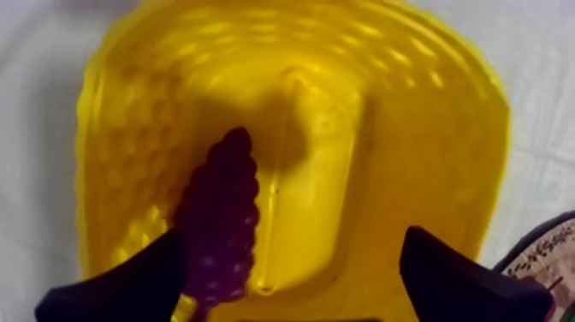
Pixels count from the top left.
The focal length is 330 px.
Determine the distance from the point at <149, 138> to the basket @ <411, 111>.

15.9 cm

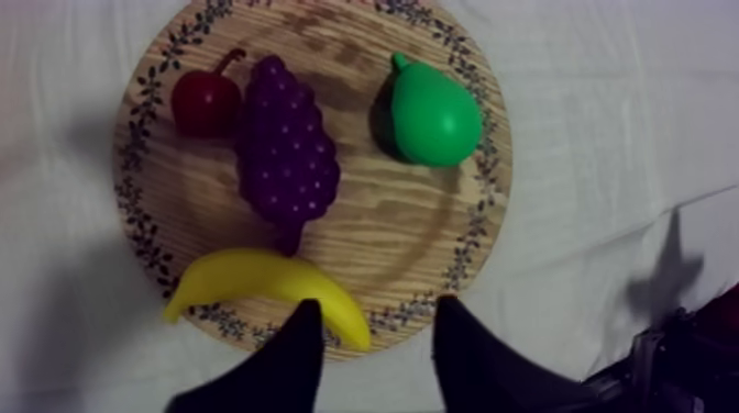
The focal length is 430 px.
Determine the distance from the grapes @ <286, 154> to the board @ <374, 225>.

10.4 cm

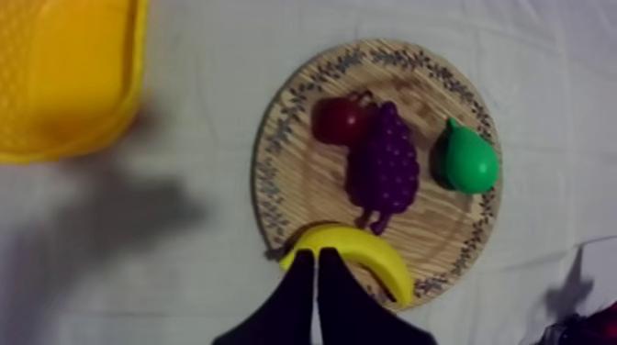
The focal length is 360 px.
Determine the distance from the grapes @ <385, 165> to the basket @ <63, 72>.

36.6 cm

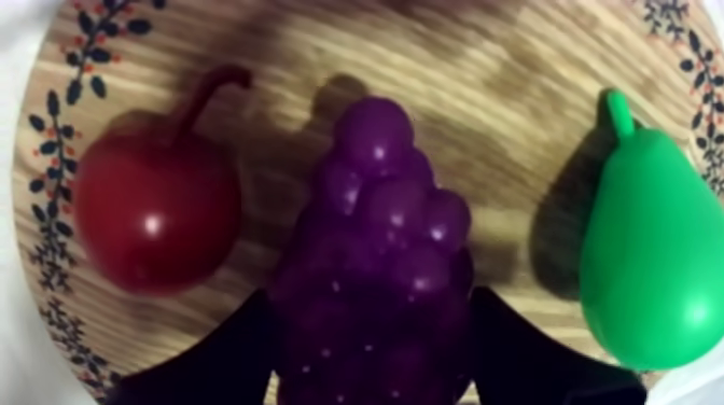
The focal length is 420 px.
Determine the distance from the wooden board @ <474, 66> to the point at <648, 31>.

7.0 cm

